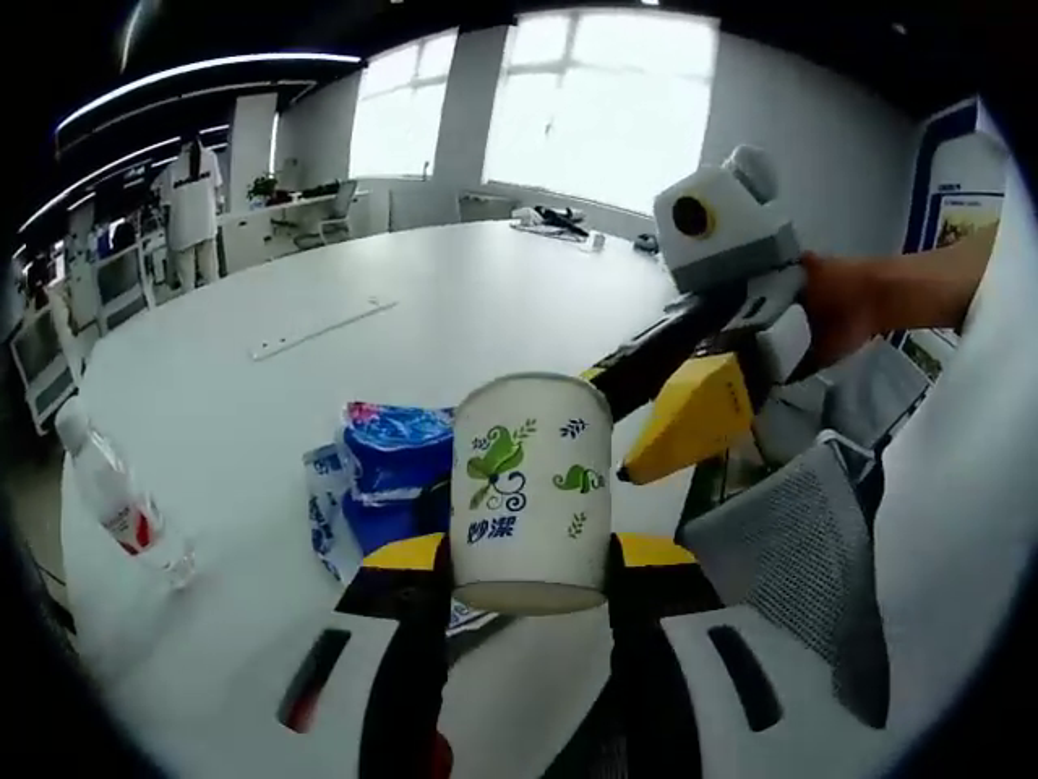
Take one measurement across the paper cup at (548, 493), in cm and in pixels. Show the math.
Actual size: about 5.2 cm
Opposite edges: (452, 492), (609, 495)
Size in pixels = sqrt((609 - 452)^2 + (495 - 492)^2) = 157 px
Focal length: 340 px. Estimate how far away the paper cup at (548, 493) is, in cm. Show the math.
Depth = focal length * actual size / size in pixels = 340 * 5.2 / 157 = 11.3 cm
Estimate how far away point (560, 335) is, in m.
0.590
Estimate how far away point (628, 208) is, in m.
2.185
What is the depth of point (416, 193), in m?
1.589
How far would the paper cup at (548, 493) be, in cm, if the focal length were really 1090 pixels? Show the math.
Depth = focal length * actual size / size in pixels = 1090 * 5.2 / 157 = 36.1 cm
